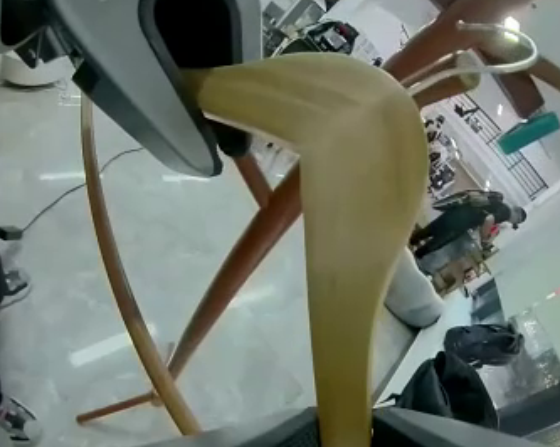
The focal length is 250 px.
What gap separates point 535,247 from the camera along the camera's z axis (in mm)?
2059

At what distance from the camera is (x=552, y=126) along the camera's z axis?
146 millimetres

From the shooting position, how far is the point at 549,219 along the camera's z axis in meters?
2.14

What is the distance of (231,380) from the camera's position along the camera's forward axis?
86.2 cm

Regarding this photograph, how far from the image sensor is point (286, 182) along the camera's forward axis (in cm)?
21.9

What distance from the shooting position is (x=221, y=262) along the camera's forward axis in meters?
1.25

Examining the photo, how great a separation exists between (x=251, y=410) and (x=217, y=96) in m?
1.01

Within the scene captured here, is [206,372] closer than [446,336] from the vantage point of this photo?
Yes

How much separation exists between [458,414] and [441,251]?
111.63 inches

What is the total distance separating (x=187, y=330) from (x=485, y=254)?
11.755ft

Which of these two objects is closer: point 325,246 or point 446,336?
point 325,246

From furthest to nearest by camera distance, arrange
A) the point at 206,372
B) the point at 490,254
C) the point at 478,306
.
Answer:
the point at 490,254 > the point at 478,306 > the point at 206,372

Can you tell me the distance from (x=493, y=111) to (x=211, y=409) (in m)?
5.30

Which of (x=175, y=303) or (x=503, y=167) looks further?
(x=503, y=167)

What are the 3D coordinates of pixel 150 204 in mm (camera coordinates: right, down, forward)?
(-642, -112, 1280)

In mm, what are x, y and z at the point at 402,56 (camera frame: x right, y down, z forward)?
(76, -121, 155)

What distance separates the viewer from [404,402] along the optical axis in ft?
1.82

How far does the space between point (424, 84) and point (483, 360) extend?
1.48 meters

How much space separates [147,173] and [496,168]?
192.66 inches

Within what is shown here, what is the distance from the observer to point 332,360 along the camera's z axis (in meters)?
0.09

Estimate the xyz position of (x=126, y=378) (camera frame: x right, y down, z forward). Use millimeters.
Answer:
(-519, 456, 690)

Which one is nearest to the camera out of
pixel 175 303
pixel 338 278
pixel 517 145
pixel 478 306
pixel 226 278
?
pixel 338 278

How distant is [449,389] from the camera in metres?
0.55
